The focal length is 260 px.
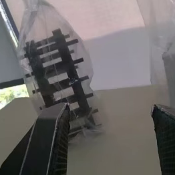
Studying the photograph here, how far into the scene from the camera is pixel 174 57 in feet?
1.591

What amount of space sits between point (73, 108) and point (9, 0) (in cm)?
63.4

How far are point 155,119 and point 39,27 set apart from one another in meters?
0.433

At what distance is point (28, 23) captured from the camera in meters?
0.487

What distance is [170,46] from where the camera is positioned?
480 mm

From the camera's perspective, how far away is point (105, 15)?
0.876 meters

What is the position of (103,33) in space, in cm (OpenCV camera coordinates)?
(5.5, -18.3, 90.3)

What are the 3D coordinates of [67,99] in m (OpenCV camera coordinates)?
(-0.042, 0.024, 0.541)

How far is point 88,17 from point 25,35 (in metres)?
0.418

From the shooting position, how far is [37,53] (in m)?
0.529

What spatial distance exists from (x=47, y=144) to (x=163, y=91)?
49.3 centimetres

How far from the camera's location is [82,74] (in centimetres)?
53.0

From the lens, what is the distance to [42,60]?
1.736 feet

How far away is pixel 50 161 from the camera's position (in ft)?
0.208

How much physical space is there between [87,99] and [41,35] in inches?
6.25

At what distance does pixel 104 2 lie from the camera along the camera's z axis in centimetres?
85.9

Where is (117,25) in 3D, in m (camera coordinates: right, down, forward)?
(0.099, -0.200, 0.874)

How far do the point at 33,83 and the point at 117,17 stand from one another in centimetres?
43.6
